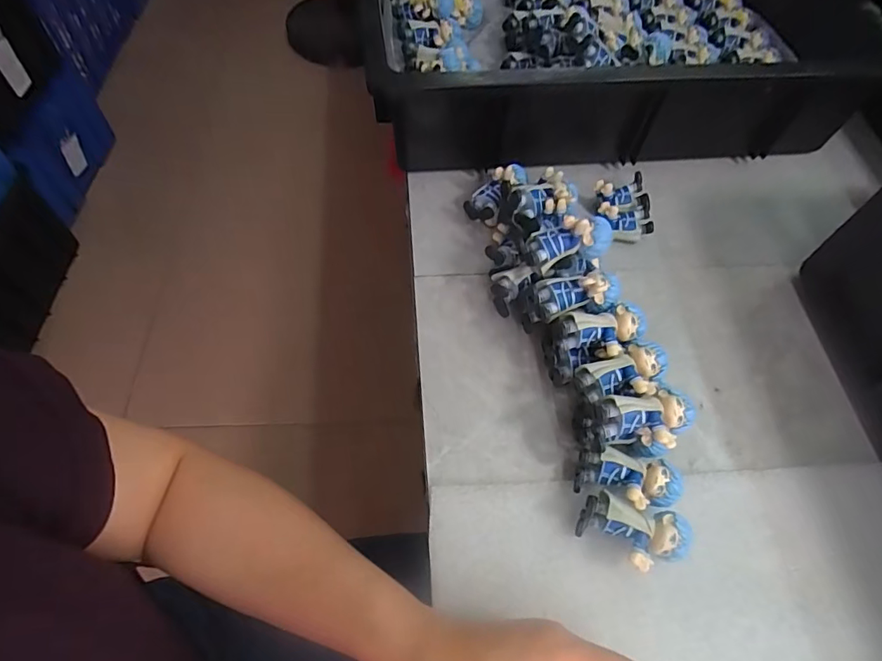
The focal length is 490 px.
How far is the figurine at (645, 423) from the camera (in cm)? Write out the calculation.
Edge pixels: (585, 416), (693, 421)
Real size ~ 6.3 cm
Size in pixels = sqrt((693 - 585)**2 + (421 - 416)**2) = 108 px
Distance from the camera = focal length * real size / size in pixels = 490 * 6.3 / 108 = 28.6 cm
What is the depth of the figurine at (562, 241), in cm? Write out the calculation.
Edge pixels: (522, 255), (612, 231)
Real size ~ 6.2 cm
Size in pixels = sqrt((612 - 522)**2 + (255 - 231)**2) = 93 px
Distance from the camera = focal length * real size / size in pixels = 490 * 6.2 / 93 = 32.7 cm
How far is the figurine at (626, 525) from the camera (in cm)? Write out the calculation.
Edge pixels: (578, 515), (687, 550)
Real size ~ 6.7 cm
Size in pixels = sqrt((687 - 578)**2 + (550 - 515)**2) = 114 px
Distance from the camera = focal length * real size / size in pixels = 490 * 6.7 / 114 = 28.8 cm
